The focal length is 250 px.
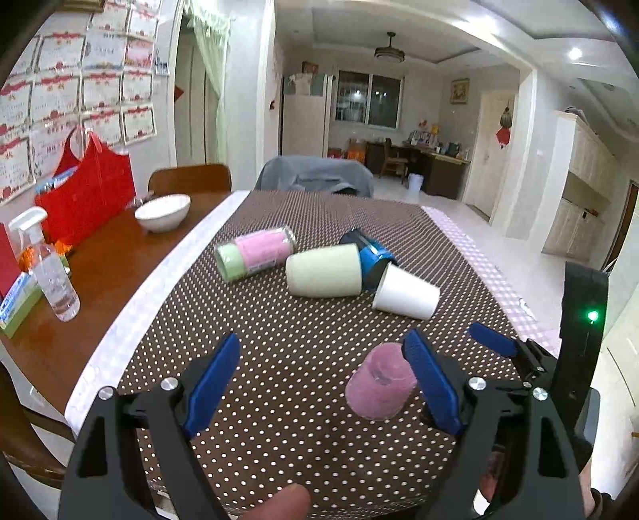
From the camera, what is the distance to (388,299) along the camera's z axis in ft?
1.071

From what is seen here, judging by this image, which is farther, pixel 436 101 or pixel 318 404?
pixel 436 101

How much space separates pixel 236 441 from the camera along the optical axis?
186mm

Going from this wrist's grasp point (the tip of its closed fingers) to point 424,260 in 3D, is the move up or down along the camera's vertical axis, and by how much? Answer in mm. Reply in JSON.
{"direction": "up", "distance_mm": 53}

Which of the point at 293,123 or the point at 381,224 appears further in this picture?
the point at 293,123

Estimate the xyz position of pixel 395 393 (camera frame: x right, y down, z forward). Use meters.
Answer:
(0.067, 0.111, 0.192)

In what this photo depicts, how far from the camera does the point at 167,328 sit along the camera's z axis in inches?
11.61

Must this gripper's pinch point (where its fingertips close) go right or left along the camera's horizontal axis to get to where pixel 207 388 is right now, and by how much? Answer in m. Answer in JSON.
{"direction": "left", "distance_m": 0.039}

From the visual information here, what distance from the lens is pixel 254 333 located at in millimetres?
312

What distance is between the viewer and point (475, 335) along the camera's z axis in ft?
0.664

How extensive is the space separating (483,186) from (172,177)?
411.2 cm

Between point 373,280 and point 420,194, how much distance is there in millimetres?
3713

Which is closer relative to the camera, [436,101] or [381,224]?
[381,224]

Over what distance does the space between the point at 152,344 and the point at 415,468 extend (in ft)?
1.140

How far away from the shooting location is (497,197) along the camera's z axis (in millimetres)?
2635

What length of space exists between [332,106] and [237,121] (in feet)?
9.833

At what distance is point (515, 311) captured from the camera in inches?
14.36

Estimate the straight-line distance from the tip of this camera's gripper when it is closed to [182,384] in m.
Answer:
0.079

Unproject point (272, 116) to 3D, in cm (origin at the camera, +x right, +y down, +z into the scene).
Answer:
(-57.6, -180.6, 247.8)

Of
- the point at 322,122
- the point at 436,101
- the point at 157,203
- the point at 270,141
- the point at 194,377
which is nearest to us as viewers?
the point at 194,377

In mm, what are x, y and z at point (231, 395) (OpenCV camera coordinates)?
(-97, 138, 230)

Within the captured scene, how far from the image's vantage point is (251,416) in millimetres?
213

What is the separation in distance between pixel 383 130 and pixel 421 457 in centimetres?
524.6

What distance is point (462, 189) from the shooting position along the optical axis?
3489 millimetres

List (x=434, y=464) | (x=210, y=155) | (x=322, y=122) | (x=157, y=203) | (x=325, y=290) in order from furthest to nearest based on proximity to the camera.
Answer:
(x=322, y=122) > (x=210, y=155) > (x=157, y=203) > (x=325, y=290) > (x=434, y=464)

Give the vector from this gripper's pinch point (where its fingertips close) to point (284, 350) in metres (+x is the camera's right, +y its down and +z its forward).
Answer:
(-0.044, 0.067, 0.160)

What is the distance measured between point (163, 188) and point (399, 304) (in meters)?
1.073
